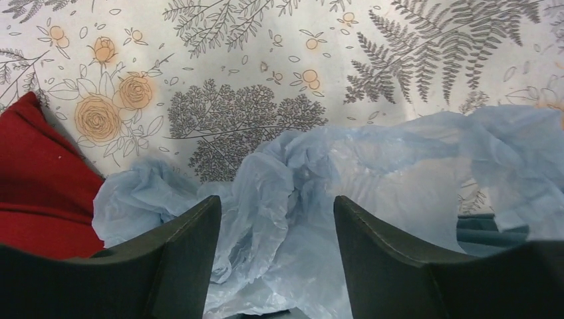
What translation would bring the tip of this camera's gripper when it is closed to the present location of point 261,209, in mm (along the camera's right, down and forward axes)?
(-11, 9, 20)

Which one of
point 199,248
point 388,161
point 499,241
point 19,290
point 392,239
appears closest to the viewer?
point 19,290

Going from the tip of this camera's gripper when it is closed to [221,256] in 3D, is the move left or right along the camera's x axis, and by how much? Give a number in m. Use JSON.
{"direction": "left", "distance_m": 0.033}

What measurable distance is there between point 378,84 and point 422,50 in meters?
0.041

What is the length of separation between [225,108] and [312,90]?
0.072 meters

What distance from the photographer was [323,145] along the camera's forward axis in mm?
183

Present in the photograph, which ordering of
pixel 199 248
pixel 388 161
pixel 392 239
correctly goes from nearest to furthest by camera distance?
pixel 392 239
pixel 199 248
pixel 388 161

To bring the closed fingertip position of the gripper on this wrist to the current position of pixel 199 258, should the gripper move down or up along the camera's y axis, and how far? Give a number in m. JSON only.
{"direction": "down", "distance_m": 0.018}

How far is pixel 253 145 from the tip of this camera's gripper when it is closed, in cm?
9.5

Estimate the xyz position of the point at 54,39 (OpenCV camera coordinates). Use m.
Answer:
(-0.181, -0.097, 0.223)

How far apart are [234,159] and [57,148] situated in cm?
13.8

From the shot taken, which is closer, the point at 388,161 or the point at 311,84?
the point at 388,161

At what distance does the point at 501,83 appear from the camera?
8.74 inches

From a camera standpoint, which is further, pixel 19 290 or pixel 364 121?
pixel 364 121

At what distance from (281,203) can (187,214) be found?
0.067 m

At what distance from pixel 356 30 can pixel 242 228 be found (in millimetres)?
168

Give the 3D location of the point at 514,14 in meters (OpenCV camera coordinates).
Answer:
(0.173, -0.111, 0.212)

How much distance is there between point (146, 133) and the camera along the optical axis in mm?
236

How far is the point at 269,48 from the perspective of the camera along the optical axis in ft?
0.724

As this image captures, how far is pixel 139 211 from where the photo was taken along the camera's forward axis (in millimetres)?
195

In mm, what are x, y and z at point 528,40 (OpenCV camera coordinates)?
(186, -93, 215)

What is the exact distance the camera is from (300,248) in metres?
0.175

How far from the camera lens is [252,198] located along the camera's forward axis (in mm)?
171

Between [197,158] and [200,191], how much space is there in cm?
2.8

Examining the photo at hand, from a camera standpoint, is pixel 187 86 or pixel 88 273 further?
pixel 187 86

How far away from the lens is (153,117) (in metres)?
0.233

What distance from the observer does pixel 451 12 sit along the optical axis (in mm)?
213
